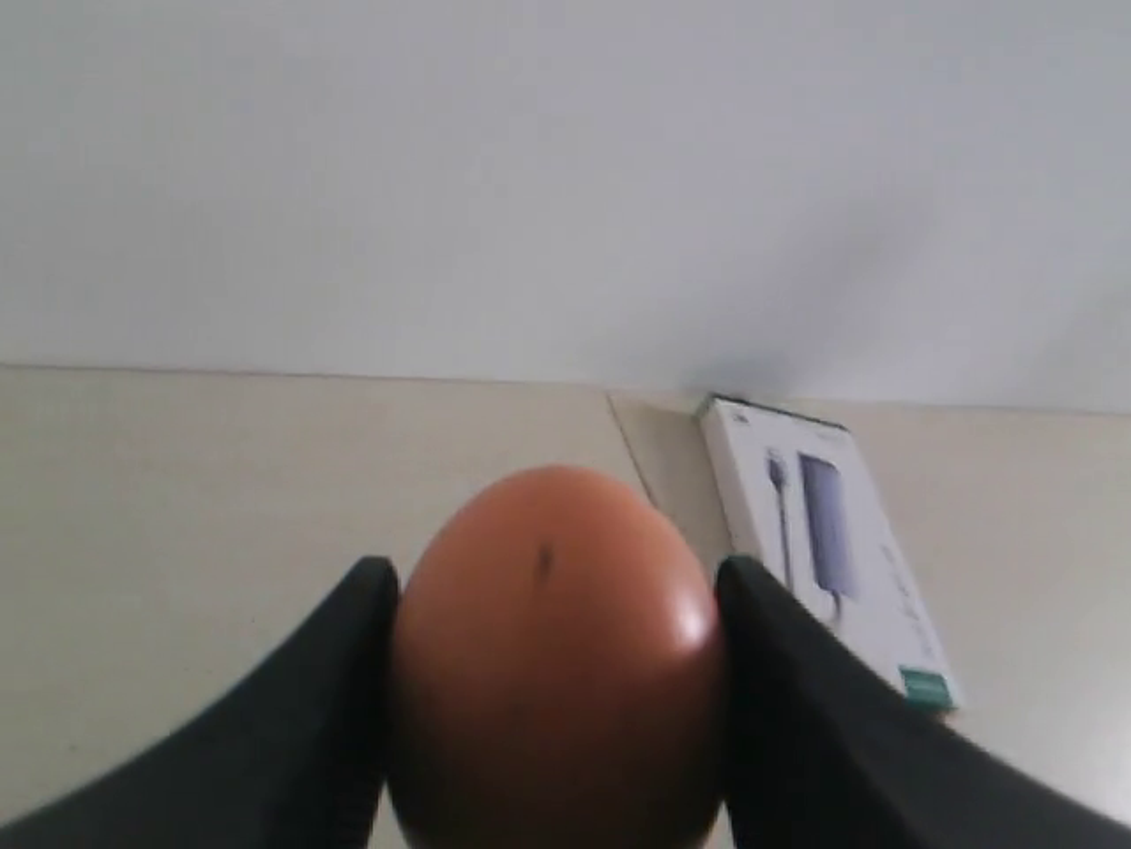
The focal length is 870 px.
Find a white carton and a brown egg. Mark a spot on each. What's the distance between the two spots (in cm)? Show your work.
White carton: pixel (803, 508), depth ~ 53.9 cm
Brown egg: pixel (555, 694), depth ~ 8.8 cm
Offset across the image ~ 15.6 cm
Depth offset = 53.9 - 8.8 = 45.1 cm
Total distance = sqrt(offset across the image**2 + depth offset**2) = sqrt(15.6**2 + 45.1**2) = 47.7 cm
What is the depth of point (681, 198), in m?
0.453
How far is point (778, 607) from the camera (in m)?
0.102
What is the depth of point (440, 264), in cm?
44.3
